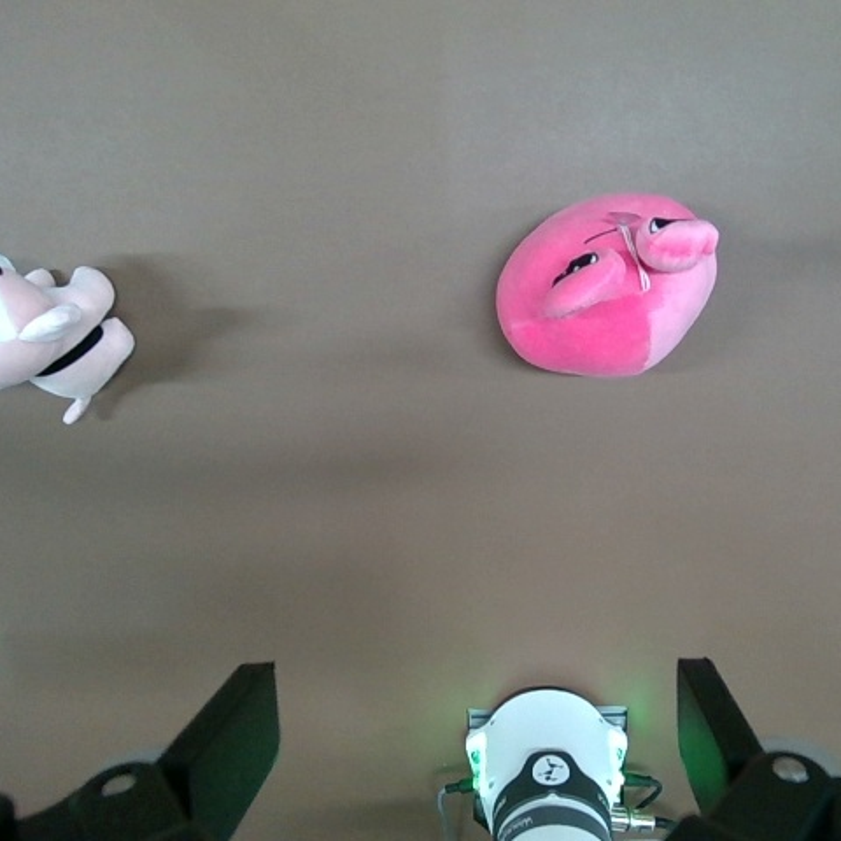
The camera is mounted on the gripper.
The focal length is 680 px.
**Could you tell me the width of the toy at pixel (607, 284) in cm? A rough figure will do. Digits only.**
18

